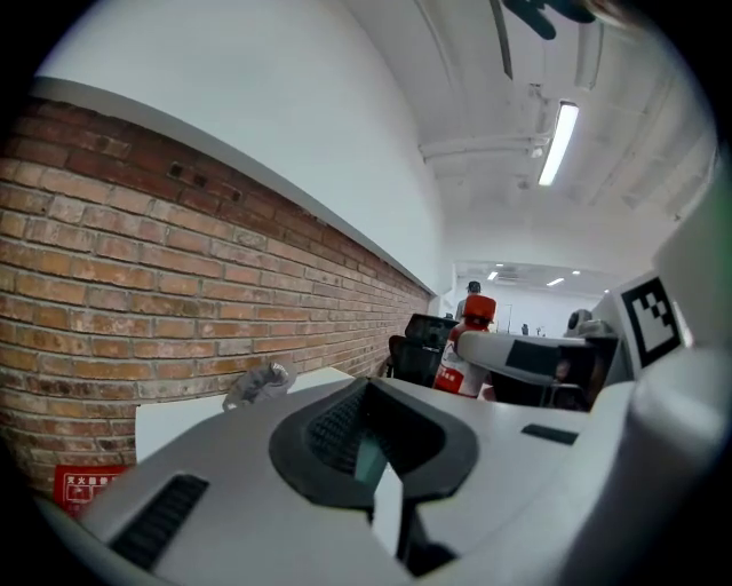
### distance from the point at (235, 330) to the point at (326, 444) (inches)? Round it. Format: JSON
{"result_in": 22}

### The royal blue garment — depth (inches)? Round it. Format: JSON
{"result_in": null}

### Locate a bottle and estimate the distance from the camera (inches). Format: JSON
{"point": [450, 374], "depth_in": 5}

